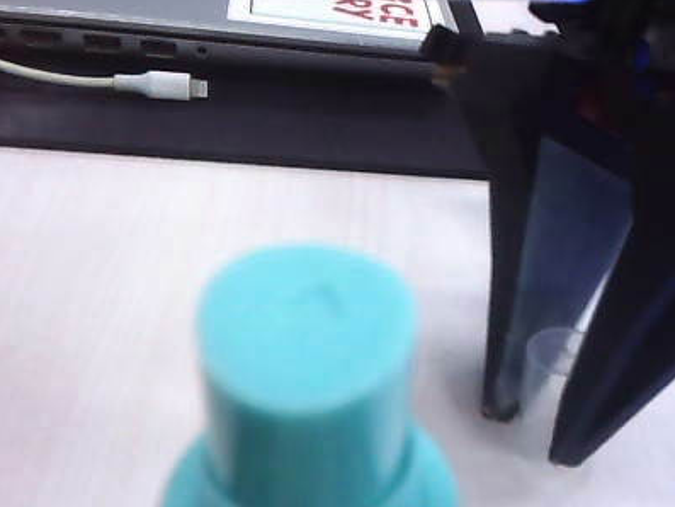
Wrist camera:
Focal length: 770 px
<question>Quick one: the point at (322, 41) or the point at (298, 439), which is farther out from the camera?</question>
<answer>point at (322, 41)</answer>
<question>Which has the larger depth value, the point at (187, 392) or the point at (368, 77)?</question>
<answer>point at (368, 77)</answer>
<question>What's the depth to the point at (526, 261) in mm? A rough figure will do. Just the number.</question>
<answer>174</answer>
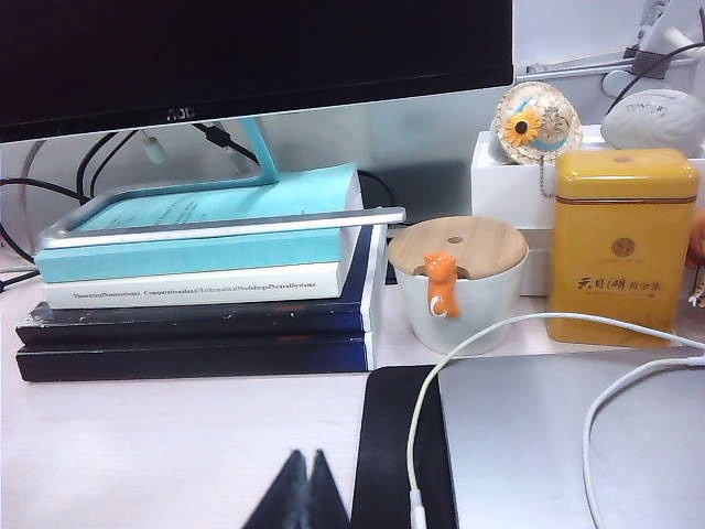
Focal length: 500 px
<question>Quick one: the point at (163, 272) or the point at (640, 169), which is farther out from the camera?</question>
<answer>point at (163, 272)</answer>
<question>Which has the larger depth value, the point at (128, 107) or the point at (510, 278)?</question>
<answer>point at (128, 107)</answer>
<question>What's the depth to the point at (21, 380) in mm? A rough figure will do. Just the number.</question>
<answer>421</answer>
